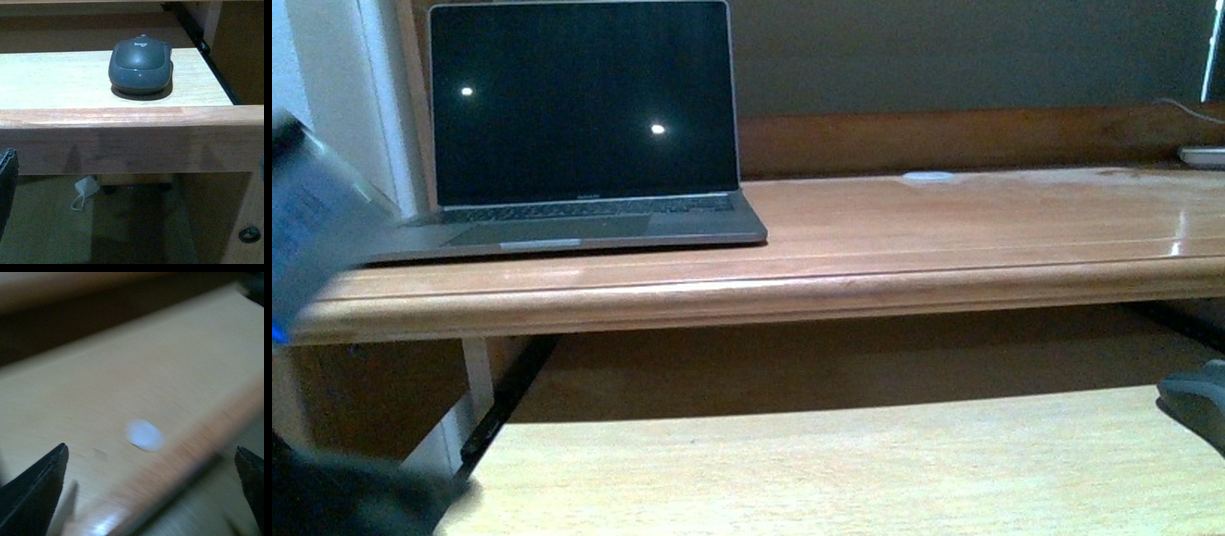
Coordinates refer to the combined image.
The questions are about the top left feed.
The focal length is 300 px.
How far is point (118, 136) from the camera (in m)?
0.204
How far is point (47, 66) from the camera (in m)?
0.323
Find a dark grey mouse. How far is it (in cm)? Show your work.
Pixel: (140, 65)
Edge pixels: (109, 64), (172, 64)
Span in the image = 172 − 109 = 63 px
True span ≈ 5.7 cm
Depth = focal length × true span / span in the image = 300 × 5.7 / 63 = 27.1 cm
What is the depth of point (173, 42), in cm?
37.3
